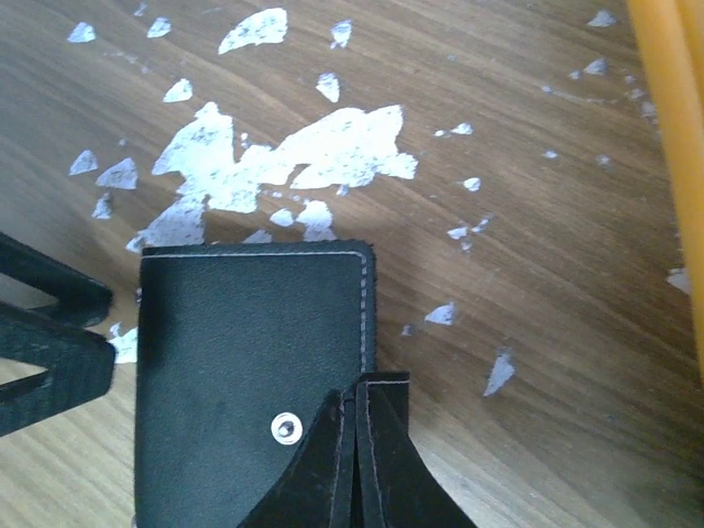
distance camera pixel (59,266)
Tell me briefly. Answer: 5.6 in.
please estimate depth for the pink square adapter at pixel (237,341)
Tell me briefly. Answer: This photo doesn't show any pink square adapter.
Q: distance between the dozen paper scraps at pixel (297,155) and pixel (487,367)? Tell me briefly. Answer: ~3.6 in
